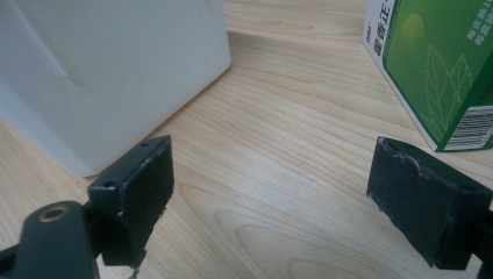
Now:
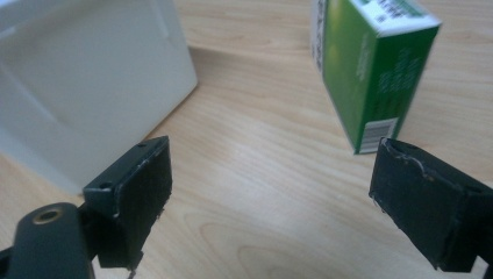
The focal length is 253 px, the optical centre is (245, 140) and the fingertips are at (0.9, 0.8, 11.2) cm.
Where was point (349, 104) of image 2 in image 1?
[437, 84]
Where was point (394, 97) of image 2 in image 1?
out of view
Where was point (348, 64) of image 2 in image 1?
[442, 35]
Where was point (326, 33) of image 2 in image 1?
[398, 3]
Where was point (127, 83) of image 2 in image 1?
[155, 46]
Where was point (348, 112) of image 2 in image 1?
[429, 97]
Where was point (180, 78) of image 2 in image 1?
[214, 53]
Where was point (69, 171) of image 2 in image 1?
[79, 147]
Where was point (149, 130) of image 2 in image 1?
[173, 111]
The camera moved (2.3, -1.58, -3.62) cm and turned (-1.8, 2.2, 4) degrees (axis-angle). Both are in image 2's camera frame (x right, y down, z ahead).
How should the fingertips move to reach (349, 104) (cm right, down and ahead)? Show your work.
Same point in image 1: (437, 84)
Lens distortion: small
Corrected for the turn = (437, 84) rotated by (1.8, -2.2, -4) degrees = (419, 65)
Parallax in x = 419 − 349 = 70 px
Pixels from centre = 419 − 245 = 174 px
Depth = (focal length × move right − pixels from centre × move ahead) / parallax = (253 × 2.3 − 174 × (-3.62)) / 70 = (581.9 − (-629.88)) / 70 = 1211.78 / 70 = 17.3 cm
Right of the camera = (x − centre x) × depth / focal length = (349 − 245) × 17.3 / 253 = 7.1 cm
Down from the camera = (y − centre y) × depth / focal length = (104 − 140) × 17.3 / 253 = -2.5 cm
Offset = (right, down, depth) − fingertips = (7.1, -2.5, 17.3) − (0.9, 0.8, 11.2) = (6.2, -3.3, 6.1) cm
If I closed now, would that point be between the fingertips? no
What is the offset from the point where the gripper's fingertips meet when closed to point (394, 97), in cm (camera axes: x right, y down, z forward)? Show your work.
Same point in image 1: out of view, so can't triangulate
Depth ≈ 14.2 cm
Right of the camera = (x − centre x) × depth / focal length = (394 − 245) × 14.2 / 253 = 8.4 cm
Down from the camera = (y − centre y) × depth / focal length = (97 − 140) × 14.2 / 253 = -2.4 cm
Offset = (right, down, depth) − fingertips = (8.4, -2.4, 14.2) − (0.9, 0.8, 11.2) = (7.5, -3.2, 3.0) cm
If I closed now, would that point be between the fingertips? no
